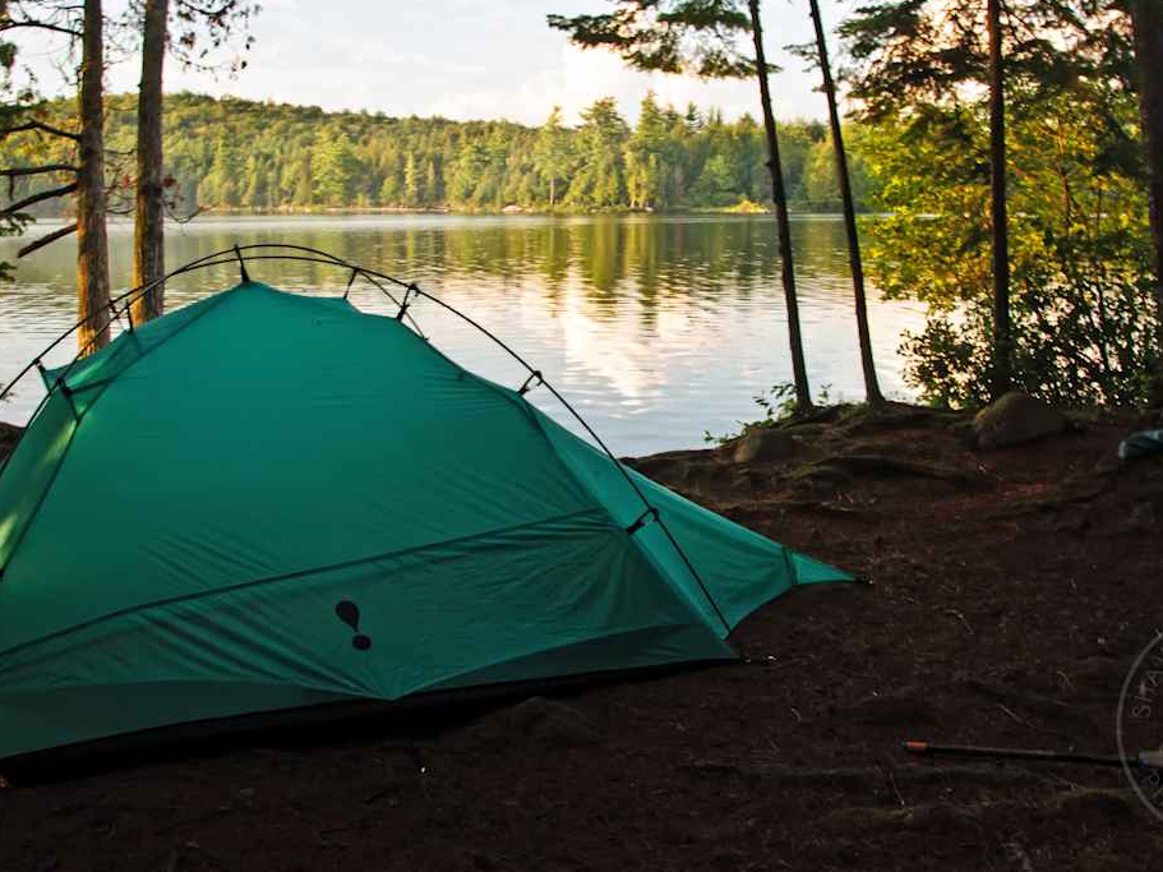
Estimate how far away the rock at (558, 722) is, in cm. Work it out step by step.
Edge pixels: (507, 717), (599, 733)
Real size ≈ 34.9 cm
Size in pixels = √((599 − 507)² + (733 − 717)²) = 93 px
Focal length ≈ 1070 px
Distance from the camera = focal length × real size / size in pixels = 1070 × 34.9 / 93 = 401.5 cm
